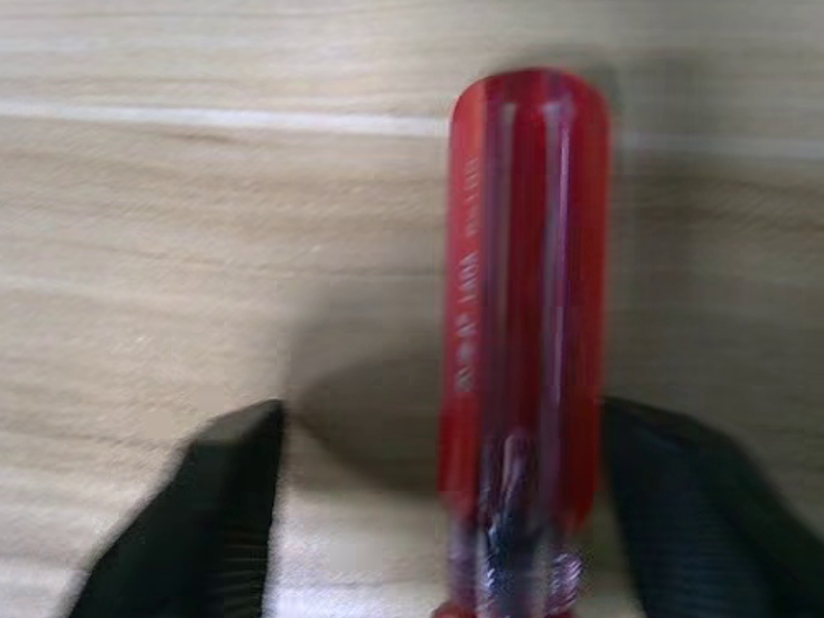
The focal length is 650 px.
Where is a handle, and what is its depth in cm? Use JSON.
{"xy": [523, 295], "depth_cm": 8.9}
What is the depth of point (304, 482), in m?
0.108
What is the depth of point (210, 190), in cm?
11.1
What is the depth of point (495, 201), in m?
0.089
